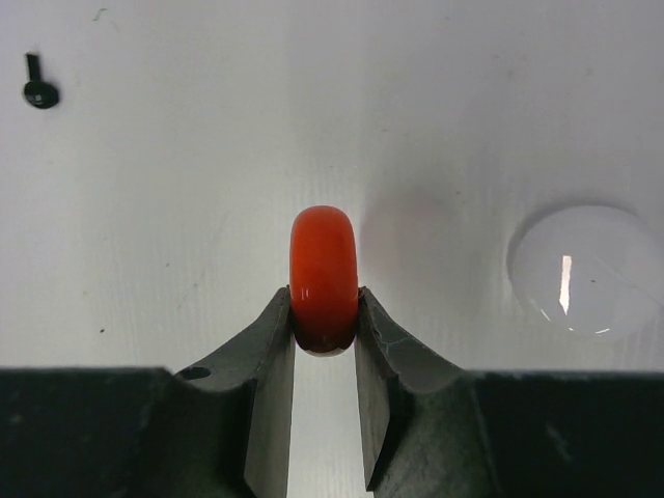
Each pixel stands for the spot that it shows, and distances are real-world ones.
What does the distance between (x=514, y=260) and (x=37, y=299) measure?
0.945 feet

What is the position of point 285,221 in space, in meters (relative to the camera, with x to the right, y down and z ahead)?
(-0.022, -0.014, 0.195)

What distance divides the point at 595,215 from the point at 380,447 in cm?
11.5

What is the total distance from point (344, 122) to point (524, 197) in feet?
0.27

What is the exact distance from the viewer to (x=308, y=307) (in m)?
0.11

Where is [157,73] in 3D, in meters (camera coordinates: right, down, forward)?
(-0.089, -0.091, 0.205)

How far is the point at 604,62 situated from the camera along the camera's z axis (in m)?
0.14

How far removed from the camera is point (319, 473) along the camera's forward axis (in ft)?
0.70

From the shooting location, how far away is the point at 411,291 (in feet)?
0.59

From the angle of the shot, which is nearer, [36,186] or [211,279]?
[211,279]

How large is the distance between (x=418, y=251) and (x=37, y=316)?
0.26 meters

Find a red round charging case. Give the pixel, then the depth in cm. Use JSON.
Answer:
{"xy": [324, 273], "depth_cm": 11.3}

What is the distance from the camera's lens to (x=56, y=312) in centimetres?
26.1

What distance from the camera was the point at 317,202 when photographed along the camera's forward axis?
0.19 meters

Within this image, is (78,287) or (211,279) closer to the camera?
(211,279)

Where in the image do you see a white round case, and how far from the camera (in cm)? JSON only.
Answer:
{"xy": [586, 269], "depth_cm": 13.9}

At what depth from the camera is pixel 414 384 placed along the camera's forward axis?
0.220 ft

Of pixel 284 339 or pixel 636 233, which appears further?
pixel 636 233

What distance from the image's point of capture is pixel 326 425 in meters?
0.21
